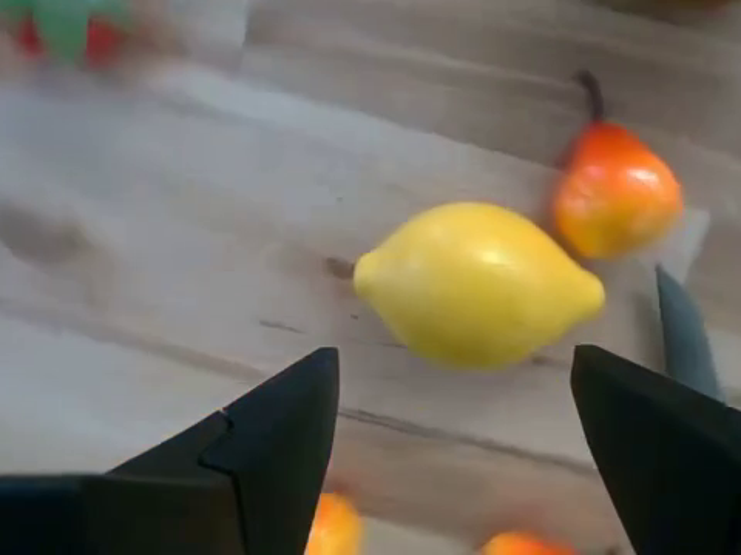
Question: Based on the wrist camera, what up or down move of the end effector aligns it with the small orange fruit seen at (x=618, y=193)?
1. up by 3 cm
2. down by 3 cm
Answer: 1

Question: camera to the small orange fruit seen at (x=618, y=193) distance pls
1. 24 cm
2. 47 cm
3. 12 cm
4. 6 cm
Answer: 3

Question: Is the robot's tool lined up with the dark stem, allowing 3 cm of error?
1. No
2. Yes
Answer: 1

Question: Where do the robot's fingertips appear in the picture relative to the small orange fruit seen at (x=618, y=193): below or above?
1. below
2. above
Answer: 1

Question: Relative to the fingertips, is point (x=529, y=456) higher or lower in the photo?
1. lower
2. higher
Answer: 1

